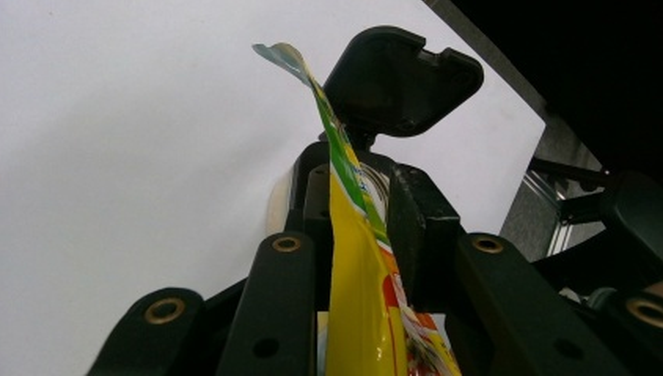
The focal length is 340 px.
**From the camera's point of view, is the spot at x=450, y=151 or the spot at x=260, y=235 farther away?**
The spot at x=450, y=151.

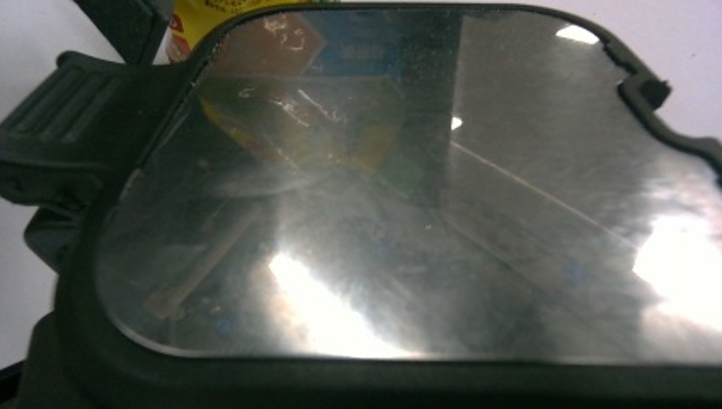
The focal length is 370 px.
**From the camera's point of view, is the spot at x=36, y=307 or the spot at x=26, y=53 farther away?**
The spot at x=26, y=53.

